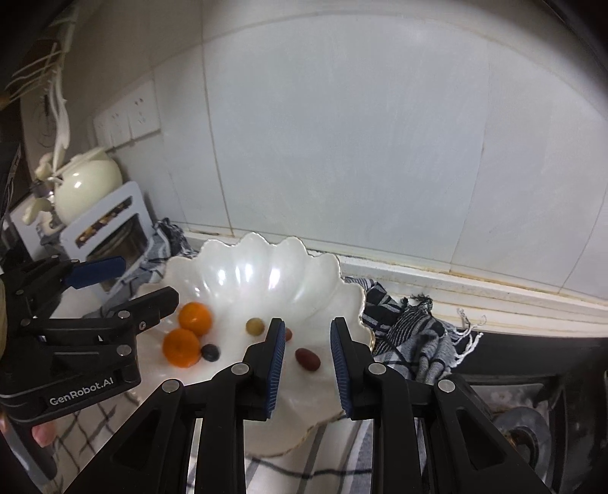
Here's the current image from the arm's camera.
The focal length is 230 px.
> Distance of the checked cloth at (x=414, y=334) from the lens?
9 inches
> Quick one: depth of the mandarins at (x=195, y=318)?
10 inches
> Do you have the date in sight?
Yes
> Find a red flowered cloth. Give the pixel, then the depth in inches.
Not in frame
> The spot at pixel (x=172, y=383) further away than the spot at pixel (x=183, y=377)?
No
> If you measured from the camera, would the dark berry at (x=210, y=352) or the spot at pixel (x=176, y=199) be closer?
The dark berry at (x=210, y=352)
